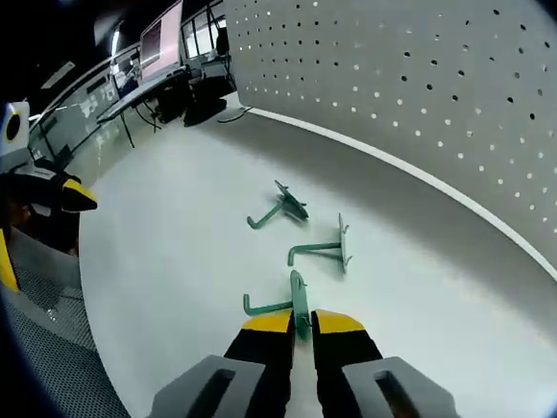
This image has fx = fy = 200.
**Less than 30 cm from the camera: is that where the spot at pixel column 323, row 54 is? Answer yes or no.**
Yes.

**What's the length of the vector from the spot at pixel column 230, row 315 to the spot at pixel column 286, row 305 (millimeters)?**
Estimated: 40 mm.

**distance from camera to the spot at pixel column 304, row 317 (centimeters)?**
I'd say 10.9 cm.

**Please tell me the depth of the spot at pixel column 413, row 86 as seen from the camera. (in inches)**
It's about 5.1 in away.

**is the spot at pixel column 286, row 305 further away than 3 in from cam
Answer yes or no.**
Yes.

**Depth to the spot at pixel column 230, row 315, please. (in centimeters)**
Somewhere near 12.3 cm.

